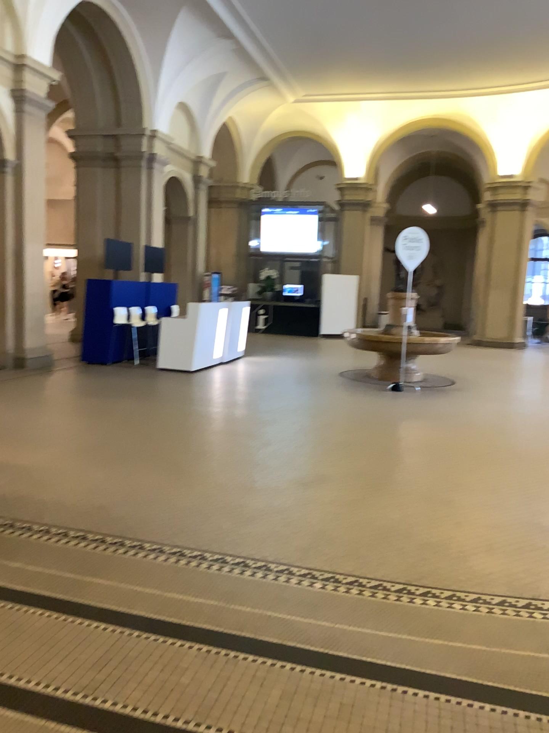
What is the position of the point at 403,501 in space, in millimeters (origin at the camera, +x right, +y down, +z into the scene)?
(936, 1028, 4395)

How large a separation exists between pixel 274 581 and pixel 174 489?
4.79 ft

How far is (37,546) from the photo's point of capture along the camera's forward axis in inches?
134

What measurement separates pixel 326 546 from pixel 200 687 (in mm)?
1447

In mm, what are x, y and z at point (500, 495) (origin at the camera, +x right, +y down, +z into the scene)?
(1709, 1029, 4586)

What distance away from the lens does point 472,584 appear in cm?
320

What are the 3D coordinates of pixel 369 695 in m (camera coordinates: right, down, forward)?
(0.36, 1.27, 2.30)

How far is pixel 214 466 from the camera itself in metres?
4.94

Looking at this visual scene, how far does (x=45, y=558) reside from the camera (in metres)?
3.27

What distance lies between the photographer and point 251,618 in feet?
9.12

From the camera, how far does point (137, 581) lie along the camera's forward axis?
3.07m

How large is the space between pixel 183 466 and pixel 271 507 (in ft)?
3.30

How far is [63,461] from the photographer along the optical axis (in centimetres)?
478

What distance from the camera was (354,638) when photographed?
8.72 feet

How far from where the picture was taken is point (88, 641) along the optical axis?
8.34 feet

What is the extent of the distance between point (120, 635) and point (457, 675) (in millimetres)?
1401
